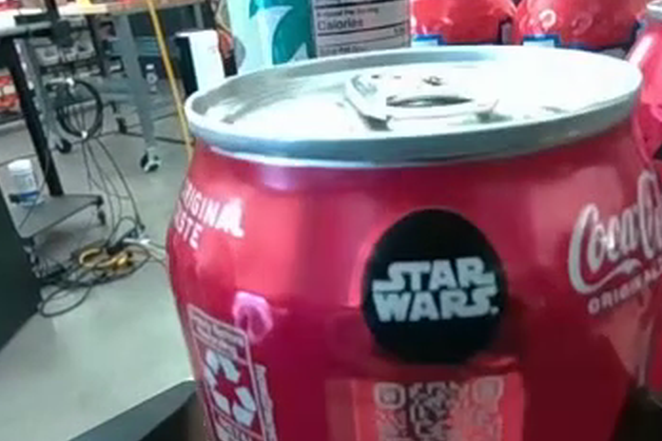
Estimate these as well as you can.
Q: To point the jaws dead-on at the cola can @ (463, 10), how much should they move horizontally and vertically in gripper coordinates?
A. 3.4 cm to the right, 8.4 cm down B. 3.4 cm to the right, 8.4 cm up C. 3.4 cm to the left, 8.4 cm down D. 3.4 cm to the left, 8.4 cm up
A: B
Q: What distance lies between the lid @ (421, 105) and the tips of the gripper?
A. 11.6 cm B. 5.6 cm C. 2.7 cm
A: B
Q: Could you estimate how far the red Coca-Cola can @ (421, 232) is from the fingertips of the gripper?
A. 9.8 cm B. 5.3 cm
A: B
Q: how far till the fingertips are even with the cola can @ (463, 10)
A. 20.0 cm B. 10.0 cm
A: A
